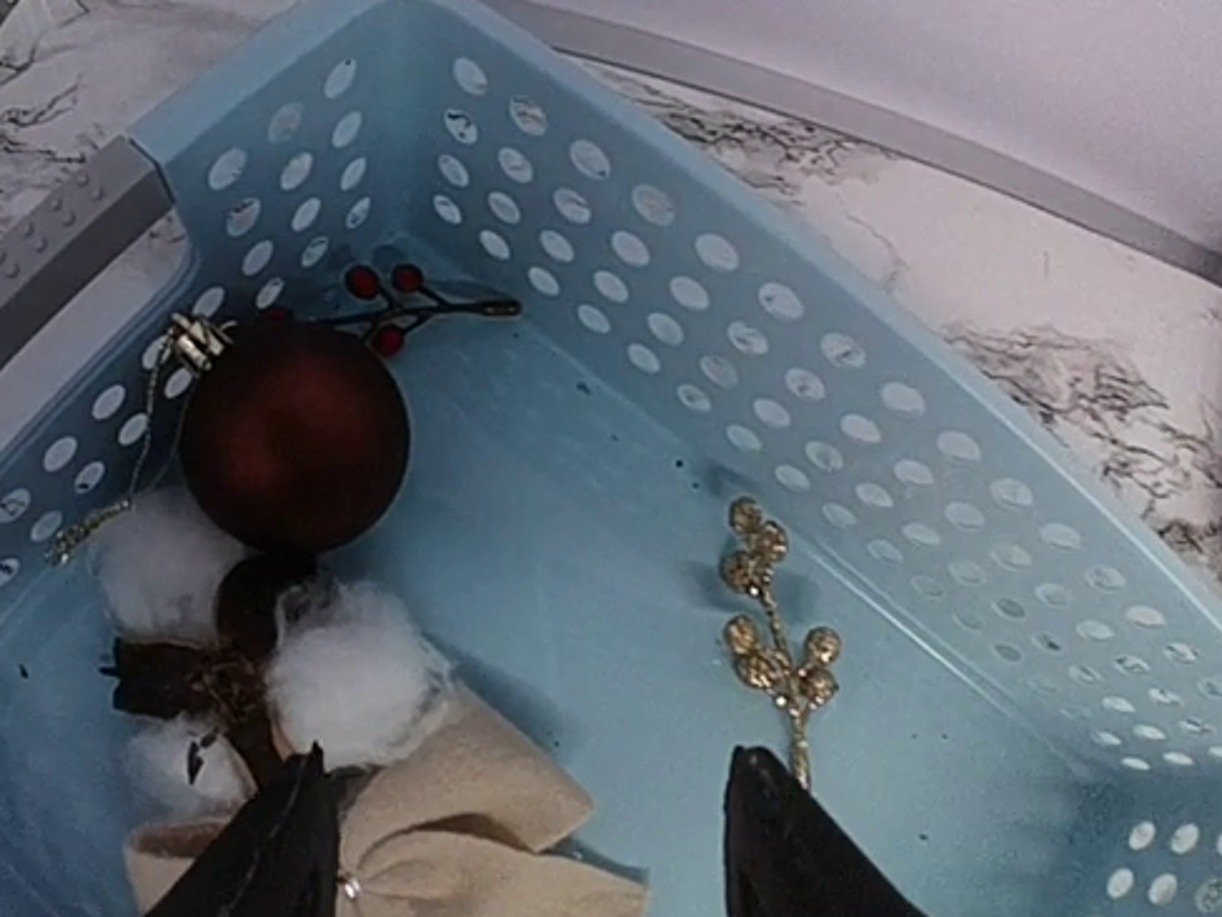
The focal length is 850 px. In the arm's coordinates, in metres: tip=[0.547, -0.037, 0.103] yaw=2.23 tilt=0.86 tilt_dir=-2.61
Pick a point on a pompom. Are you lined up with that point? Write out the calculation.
Pompom: at (359, 687)
Where the gripper would land if lowered vertically: (478, 762)
Offset right in the image ≈ -0.024 m
Offset up in the image ≈ 0.015 m
Image right, in the arm's axes = (cos(yaw), sin(yaw)) = (cos(2.23), sin(2.23)) = (-0.612, 0.790)
Image up, in the arm's axes = (-sin(yaw), cos(yaw)) = (-0.790, -0.612)
Move = offset right × image right + offset up × image up = -0.024 × (-0.612, 0.790) + 0.015 × (-0.790, -0.612) = (0.003, -0.028) m
New position = tip + move = (0.547, -0.037) + (0.003, -0.028) = (0.550, -0.065) m
Distance to move = √(0.003² + (-0.028)²) = 0.028 m
Lined up (within 0.02 m)? 0.028 ≥ 0.02, so no
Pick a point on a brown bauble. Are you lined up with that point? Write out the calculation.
Brown bauble: at (296, 427)
Where the gripper would land if lowered vertically: (478, 762)
Offset right in the image ≈ -0.038 m
Offset up in the image ≈ 0.064 m
Image right, in the arm's axes = (cos(yaw), sin(yaw)) = (cos(2.23), sin(2.23)) = (-0.612, 0.790)
Image up, in the arm's axes = (-sin(yaw), cos(yaw)) = (-0.790, -0.612)
Move = offset right × image right + offset up × image up = -0.038 × (-0.612, 0.790) + 0.064 × (-0.790, -0.612) = (-0.027, -0.069) m
New position = tip + move = (0.547, -0.037) + (-0.027, -0.069) = (0.520, -0.106) m
Distance to move = √((-0.027)² + (-0.069)²) = 0.074 m
Lined up (within 0.02 m)? 0.074 ≥ 0.02, so no
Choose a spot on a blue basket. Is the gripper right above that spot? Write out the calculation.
Blue basket: at (1060, 745)
Where the gripper would land if lowered vertically: (478, 762)
Offset right in the image ≈ 0.164 m
Offset up in the image ≈ -0.014 m, ignoring height (the point only appears above the landing spot because of the viewpoint)
Image right, in the arm's axes = (cos(yaw), sin(yaw)) = (cos(2.23), sin(2.23)) = (-0.612, 0.790)
Image up, in the arm's axes = (-sin(yaw), cos(yaw)) = (-0.790, -0.612)
Move = offset right × image right + offset up × image up = 0.164 × (-0.612, 0.790) + (-0.014) × (-0.790, -0.612) = (-0.089, 0.138) m
New position = tip + move = (0.547, -0.037) + (-0.089, 0.138) = (0.458, 0.101) m
Distance to move = √((-0.089)² + 0.138²) = 0.164 m
Lined up (within 0.02 m)? 0.164 ≥ 0.02, so no
